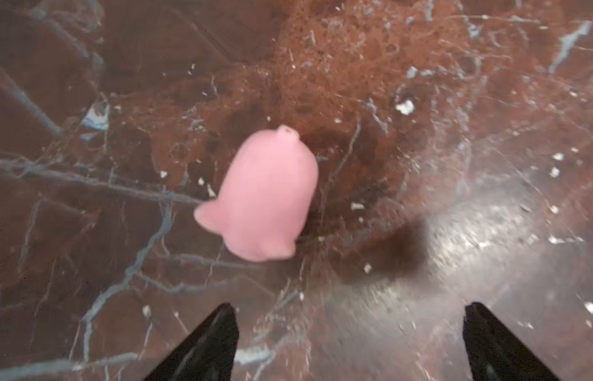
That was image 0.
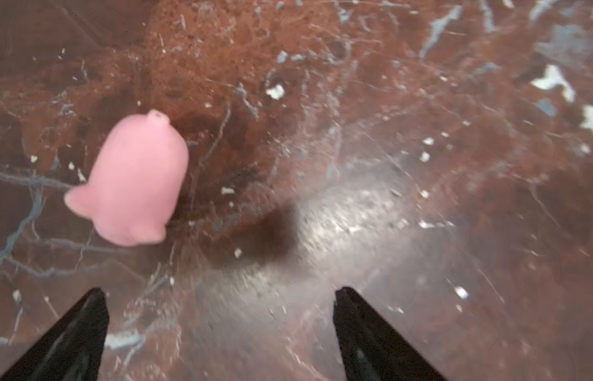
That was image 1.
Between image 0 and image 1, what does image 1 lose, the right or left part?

left

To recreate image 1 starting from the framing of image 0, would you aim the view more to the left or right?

right

